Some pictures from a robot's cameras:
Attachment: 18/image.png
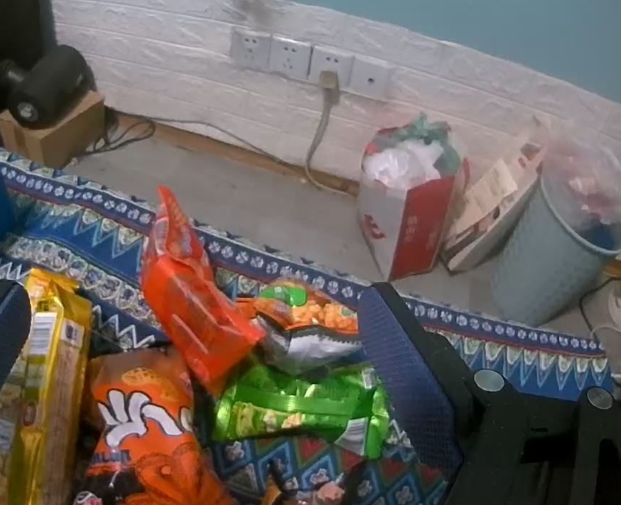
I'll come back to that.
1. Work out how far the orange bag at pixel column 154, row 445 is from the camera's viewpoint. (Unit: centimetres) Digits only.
22.7
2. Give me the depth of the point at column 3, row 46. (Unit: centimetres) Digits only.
73.9
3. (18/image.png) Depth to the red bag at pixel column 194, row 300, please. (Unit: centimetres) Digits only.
29.0
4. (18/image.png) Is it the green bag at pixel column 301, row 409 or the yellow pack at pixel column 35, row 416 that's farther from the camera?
green bag
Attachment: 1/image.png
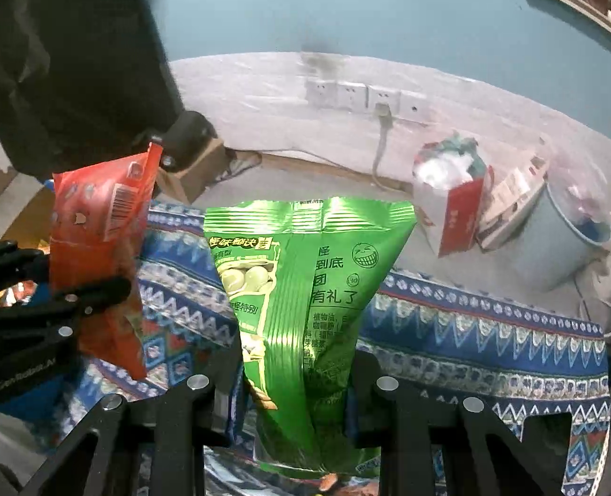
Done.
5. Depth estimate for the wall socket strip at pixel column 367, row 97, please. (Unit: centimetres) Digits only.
68.4
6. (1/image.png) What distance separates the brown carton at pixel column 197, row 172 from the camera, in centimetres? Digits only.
90.4
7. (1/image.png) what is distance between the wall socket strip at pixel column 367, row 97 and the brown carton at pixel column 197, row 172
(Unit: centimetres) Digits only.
58.6
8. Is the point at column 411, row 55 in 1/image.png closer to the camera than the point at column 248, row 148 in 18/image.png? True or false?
true
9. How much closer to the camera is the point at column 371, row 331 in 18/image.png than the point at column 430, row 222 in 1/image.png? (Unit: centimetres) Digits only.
55.1
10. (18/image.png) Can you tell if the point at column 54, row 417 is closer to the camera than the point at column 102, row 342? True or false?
true
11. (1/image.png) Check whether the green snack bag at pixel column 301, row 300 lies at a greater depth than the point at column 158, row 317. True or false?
false
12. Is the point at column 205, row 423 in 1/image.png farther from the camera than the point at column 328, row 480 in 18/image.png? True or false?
false
